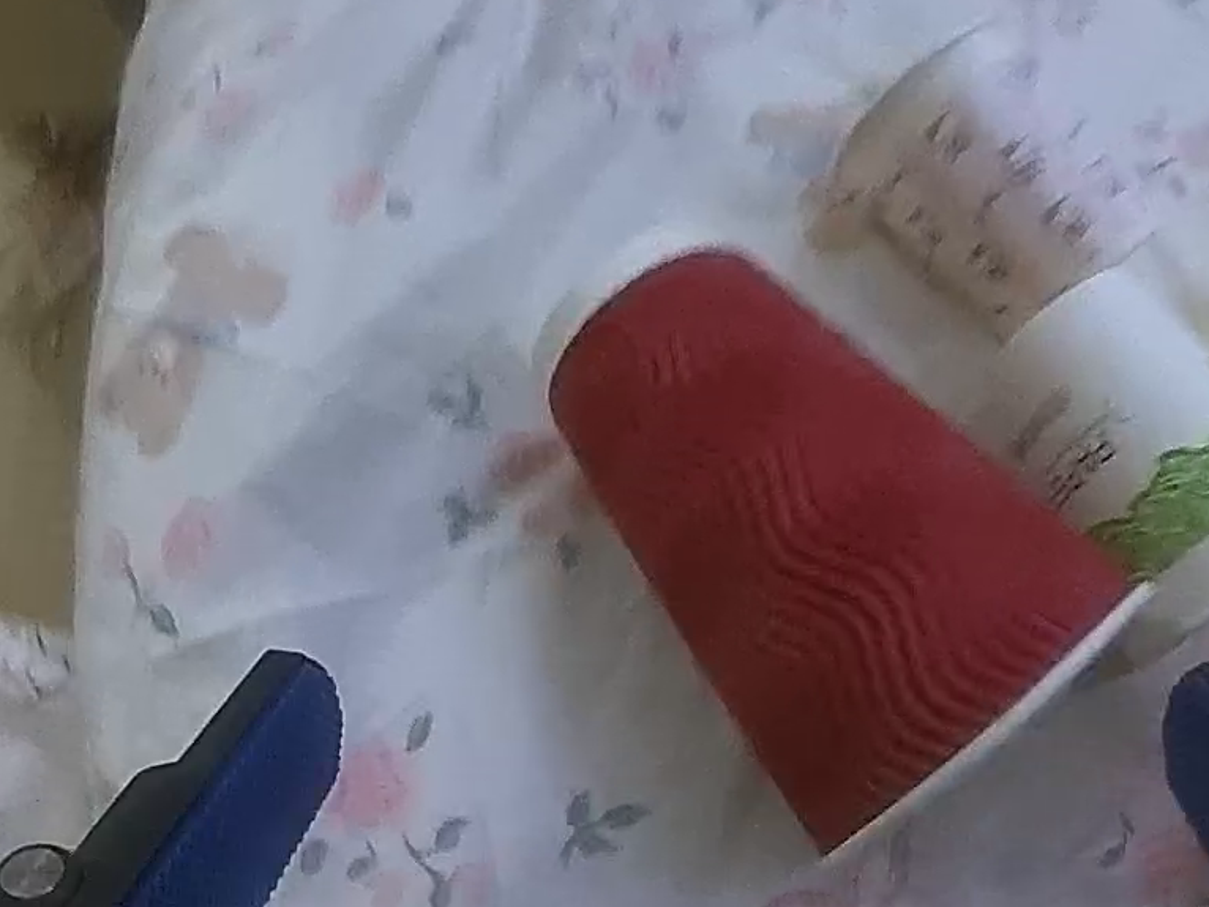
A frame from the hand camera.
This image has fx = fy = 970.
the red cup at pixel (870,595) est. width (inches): 3
